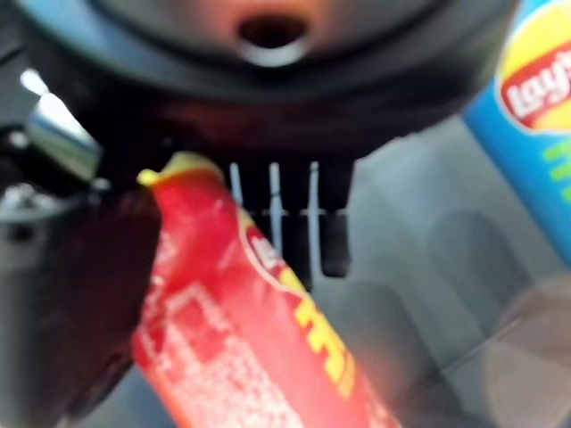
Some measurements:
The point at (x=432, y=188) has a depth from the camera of ten inches.
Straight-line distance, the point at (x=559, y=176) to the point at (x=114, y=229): seven inches.
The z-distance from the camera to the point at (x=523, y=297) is nine inches.
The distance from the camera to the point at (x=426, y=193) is ten inches.
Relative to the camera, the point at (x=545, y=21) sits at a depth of four inches.
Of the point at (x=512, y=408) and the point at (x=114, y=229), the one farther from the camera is the point at (x=512, y=408).
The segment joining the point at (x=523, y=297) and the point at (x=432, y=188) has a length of four inches.
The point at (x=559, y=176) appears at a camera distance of four inches.
